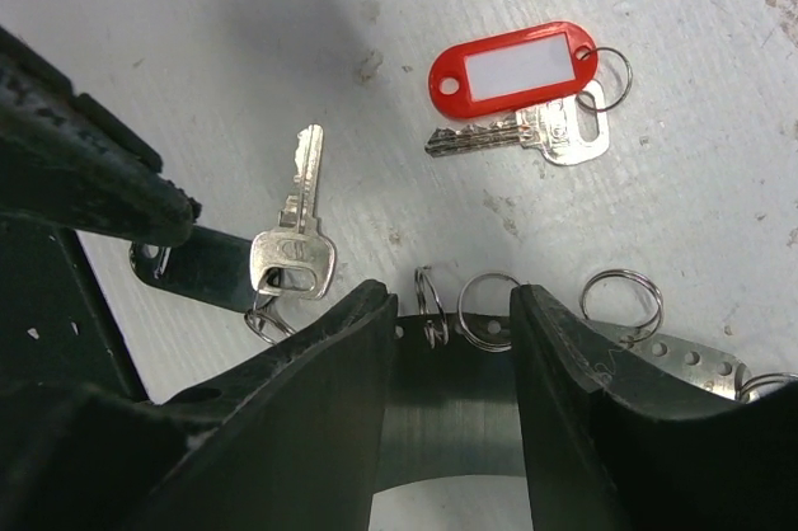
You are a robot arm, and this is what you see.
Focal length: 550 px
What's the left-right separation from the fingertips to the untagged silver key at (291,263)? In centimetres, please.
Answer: 4.9 centimetres left
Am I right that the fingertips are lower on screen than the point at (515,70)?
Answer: yes
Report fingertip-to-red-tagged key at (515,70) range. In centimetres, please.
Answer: around 6.6 centimetres
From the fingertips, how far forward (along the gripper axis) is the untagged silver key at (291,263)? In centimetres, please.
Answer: around 1.8 centimetres
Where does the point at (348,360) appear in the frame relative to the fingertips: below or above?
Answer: below
